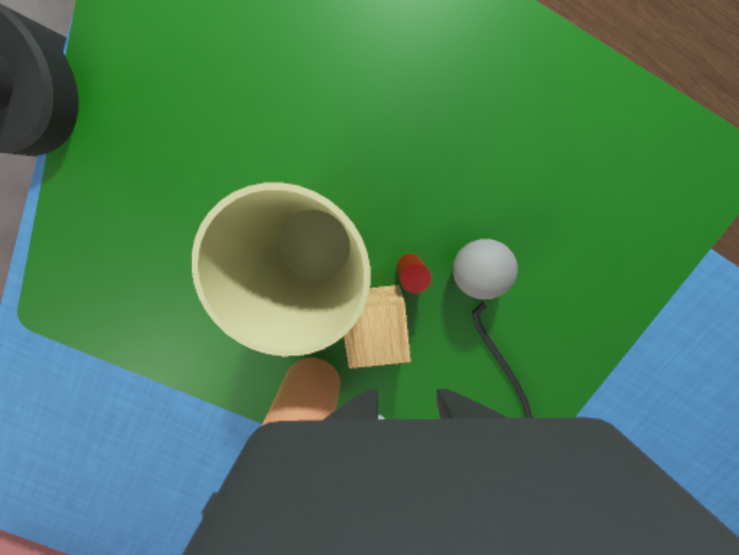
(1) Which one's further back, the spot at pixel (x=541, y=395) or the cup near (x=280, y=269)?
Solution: The spot at pixel (x=541, y=395)
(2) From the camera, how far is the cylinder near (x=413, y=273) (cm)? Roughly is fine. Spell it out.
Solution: Twenty centimetres
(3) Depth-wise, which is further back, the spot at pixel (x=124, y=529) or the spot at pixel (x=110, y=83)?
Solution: The spot at pixel (x=124, y=529)
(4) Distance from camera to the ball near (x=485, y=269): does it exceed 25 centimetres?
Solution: Nope
